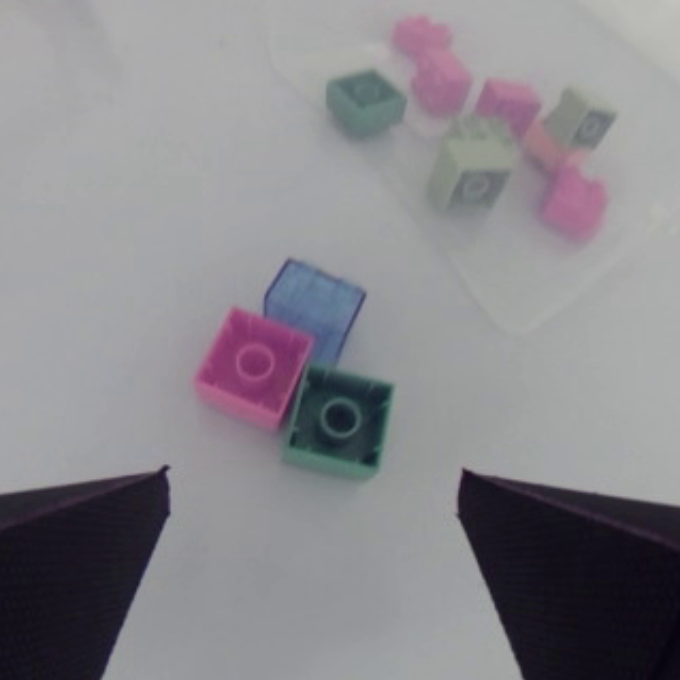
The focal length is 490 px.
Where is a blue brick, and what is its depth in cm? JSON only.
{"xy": [312, 301], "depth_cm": 16.6}
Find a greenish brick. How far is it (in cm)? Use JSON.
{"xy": [342, 408], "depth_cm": 16.4}
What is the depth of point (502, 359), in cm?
20.1
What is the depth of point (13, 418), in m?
0.164
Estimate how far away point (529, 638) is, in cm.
6.9
